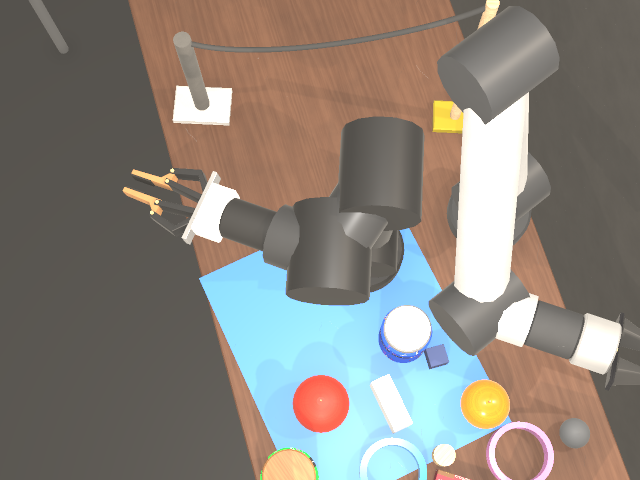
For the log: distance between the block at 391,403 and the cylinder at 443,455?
0.10 m
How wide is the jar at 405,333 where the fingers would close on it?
0.07 m
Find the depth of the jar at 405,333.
1.26 m
